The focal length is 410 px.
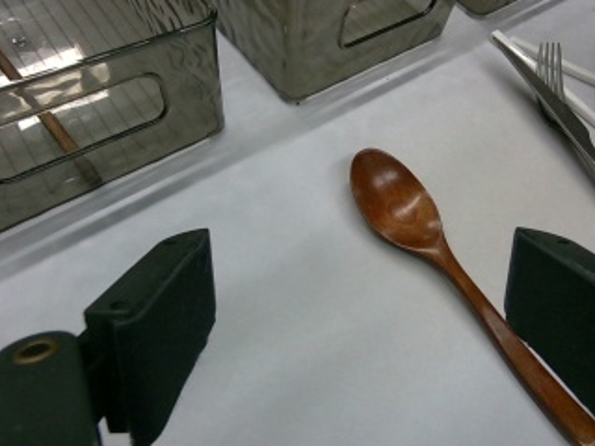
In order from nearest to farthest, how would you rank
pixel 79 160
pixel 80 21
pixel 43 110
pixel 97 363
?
pixel 97 363, pixel 43 110, pixel 79 160, pixel 80 21

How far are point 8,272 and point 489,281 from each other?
244mm

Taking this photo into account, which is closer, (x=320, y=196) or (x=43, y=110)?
(x=43, y=110)

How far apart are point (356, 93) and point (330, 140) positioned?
4.6 cm

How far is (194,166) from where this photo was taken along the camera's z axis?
23.8 centimetres

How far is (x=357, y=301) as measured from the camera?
8.09 inches

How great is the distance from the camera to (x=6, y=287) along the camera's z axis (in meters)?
0.20

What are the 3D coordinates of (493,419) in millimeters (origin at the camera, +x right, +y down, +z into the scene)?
(92, 92, 182)

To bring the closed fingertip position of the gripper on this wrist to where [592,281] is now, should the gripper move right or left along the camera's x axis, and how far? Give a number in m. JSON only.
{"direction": "right", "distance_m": 0.035}

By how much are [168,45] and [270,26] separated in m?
0.07

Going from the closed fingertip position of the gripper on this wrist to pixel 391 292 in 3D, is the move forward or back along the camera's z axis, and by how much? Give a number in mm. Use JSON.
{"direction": "forward", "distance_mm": 96}

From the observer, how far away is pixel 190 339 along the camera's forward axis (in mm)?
86

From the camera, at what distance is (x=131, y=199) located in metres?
0.23

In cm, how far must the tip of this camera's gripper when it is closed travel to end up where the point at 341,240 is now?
10.9

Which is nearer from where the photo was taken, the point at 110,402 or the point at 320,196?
the point at 110,402

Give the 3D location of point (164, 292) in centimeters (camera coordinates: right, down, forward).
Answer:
(-2.4, 1.3, 7.4)

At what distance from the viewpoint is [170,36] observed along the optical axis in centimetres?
17.7

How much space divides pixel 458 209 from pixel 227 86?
167 millimetres

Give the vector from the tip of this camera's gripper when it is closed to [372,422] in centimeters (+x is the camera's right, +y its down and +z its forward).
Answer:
(1.6, 8.3, 6.7)

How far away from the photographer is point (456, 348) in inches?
7.75

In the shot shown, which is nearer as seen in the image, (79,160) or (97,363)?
(97,363)

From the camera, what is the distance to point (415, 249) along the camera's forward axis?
0.21 meters

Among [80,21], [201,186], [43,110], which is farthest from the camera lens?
[80,21]

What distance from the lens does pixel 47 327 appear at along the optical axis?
0.19m

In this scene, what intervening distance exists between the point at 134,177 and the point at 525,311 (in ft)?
0.68

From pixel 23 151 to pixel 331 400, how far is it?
0.21 metres

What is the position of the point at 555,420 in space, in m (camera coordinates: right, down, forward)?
(0.121, 0.093, 0.180)
